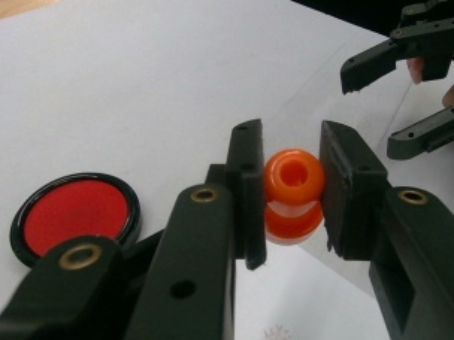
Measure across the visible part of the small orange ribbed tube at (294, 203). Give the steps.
Physical size ~ 3.1 cm
Edges: (294, 149), (294, 242)
Size in the image = 242 - 149 = 93 px
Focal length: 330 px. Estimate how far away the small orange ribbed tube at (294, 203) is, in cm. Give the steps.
Depth = focal length * physical size / size in the image = 330 * 3.1 / 93 = 11.0 cm
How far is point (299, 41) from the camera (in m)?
0.385
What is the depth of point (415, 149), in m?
0.184
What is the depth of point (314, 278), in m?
0.200
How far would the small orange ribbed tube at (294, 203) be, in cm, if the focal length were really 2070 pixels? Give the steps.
Depth = focal length * physical size / size in the image = 2070 * 3.1 / 93 = 69.0 cm
